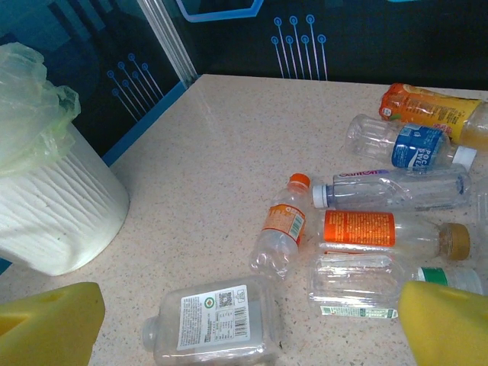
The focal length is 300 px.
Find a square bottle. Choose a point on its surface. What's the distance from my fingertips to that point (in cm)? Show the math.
Where the fingertips would meet: pixel (249, 296), depth ≈ 9.3 cm
Square bottle: pixel (213, 324), depth ≈ 32.7 cm
Ahead = object depth − fingertip depth = 32.7 − 9.3 = 23.4 cm
Right of the fingertips ≈ -3.6 cm
Down from the fingertips ≈ 11.8 cm
Straight-line distance = √(ahead² + right² + down²) = √(23.4² + (-3.6)² + 11.8²) = 26.5 cm
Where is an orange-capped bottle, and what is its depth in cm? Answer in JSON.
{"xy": [280, 229], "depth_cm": 36.8}
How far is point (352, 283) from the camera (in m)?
0.308
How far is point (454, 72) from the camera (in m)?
0.500
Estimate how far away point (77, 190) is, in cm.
45.7
